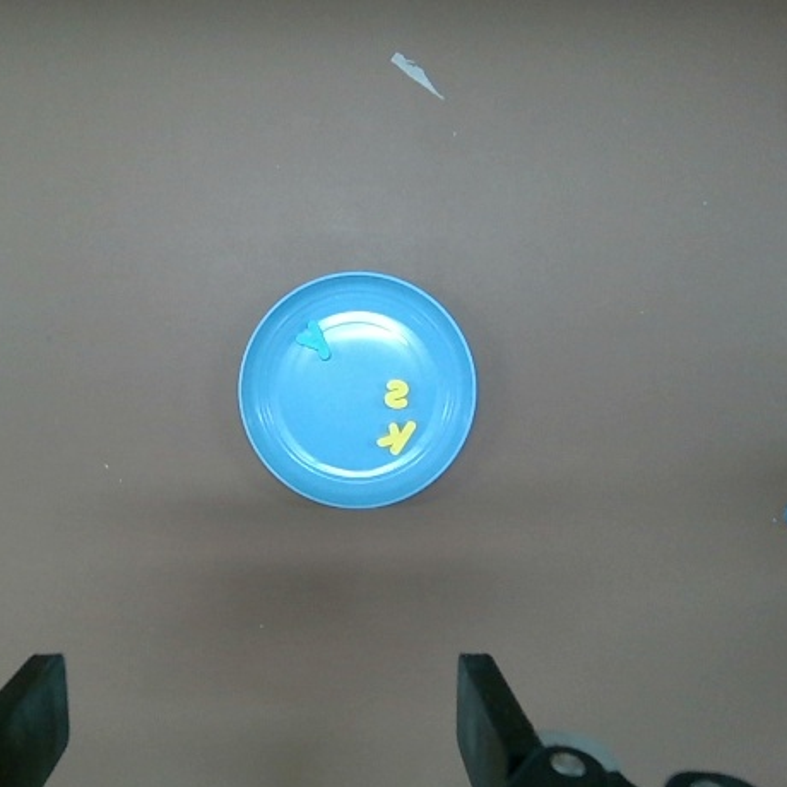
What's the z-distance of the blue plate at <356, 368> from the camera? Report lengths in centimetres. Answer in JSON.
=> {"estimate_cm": 56.8}
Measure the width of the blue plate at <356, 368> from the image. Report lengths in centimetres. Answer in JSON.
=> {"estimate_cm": 19.6}
